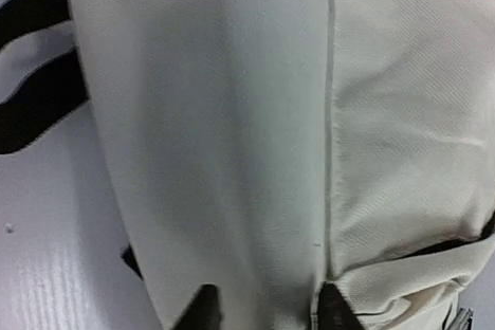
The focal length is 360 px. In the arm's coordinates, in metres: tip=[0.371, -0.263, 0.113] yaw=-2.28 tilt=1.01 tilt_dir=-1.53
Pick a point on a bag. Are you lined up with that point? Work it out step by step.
Bag: at (299, 57)
Where the gripper would land if it went straight down: (190, 270)
Offset right in the picture ≈ 0.006 m
Offset up in the picture ≈ 0.070 m
Picture right, in the arm's axes = (cos(yaw), sin(yaw)) = (cos(-2.28), sin(-2.28)) = (-0.651, -0.759)
Picture up, in the arm's axes = (-sin(yaw), cos(yaw)) = (0.759, -0.651)
Move = offset right × picture right + offset up × picture up = 0.006 × (-0.651, -0.759) + 0.070 × (0.759, -0.651) = (0.049, -0.050) m
New position = tip + move = (0.371, -0.263) + (0.049, -0.050) = (0.420, -0.313) m
Distance to move = √(0.049² + (-0.050)²) = 0.070 m
Lined up (within 0.02 m)? 0.070 ≥ 0.02, so no
